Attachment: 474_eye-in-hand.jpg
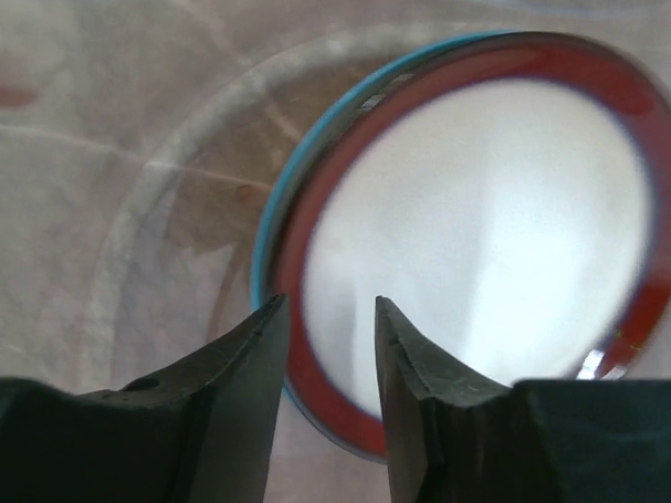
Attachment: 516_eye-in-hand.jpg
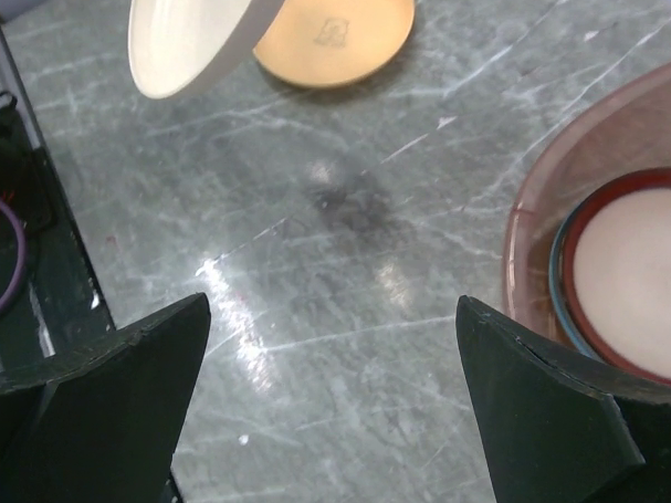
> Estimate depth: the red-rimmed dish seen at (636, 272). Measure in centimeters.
about 36.1 centimeters
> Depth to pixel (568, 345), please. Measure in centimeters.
about 38.4 centimeters
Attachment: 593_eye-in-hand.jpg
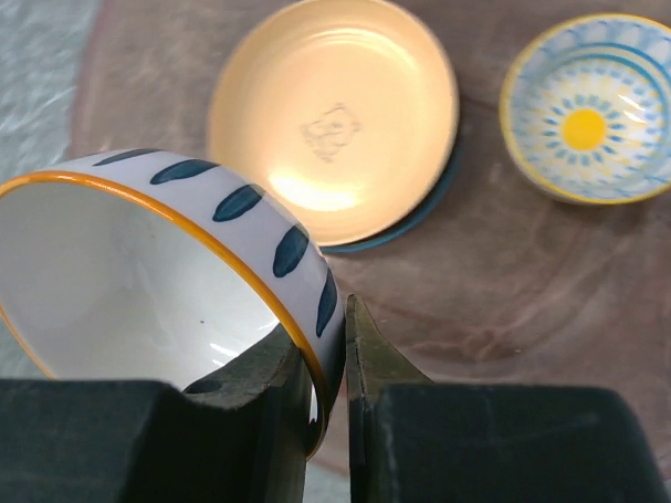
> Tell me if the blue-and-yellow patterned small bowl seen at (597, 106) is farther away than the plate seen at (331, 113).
no
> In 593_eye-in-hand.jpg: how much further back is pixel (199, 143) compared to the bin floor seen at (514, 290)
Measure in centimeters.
about 8.7 centimeters
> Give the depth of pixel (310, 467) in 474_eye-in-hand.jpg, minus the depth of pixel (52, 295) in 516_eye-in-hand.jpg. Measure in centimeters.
-23.3 centimeters
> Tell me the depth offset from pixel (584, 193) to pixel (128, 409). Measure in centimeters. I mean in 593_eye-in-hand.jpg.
about -23.6 centimeters
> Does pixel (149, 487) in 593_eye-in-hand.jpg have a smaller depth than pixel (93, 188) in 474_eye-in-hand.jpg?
yes
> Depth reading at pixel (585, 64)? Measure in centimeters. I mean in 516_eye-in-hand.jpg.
about 47.2 centimeters
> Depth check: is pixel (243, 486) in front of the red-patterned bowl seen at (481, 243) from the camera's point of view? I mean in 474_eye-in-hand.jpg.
yes
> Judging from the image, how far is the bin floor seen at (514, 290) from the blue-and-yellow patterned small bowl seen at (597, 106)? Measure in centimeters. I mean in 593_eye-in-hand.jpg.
about 14.8 centimeters
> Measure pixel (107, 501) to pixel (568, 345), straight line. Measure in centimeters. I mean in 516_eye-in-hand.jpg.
about 39.2 centimeters
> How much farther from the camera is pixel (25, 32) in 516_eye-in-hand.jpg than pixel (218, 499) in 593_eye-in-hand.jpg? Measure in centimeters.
57.3 centimeters
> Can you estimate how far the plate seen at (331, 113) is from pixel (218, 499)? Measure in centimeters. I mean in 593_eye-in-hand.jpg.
about 33.8 centimeters
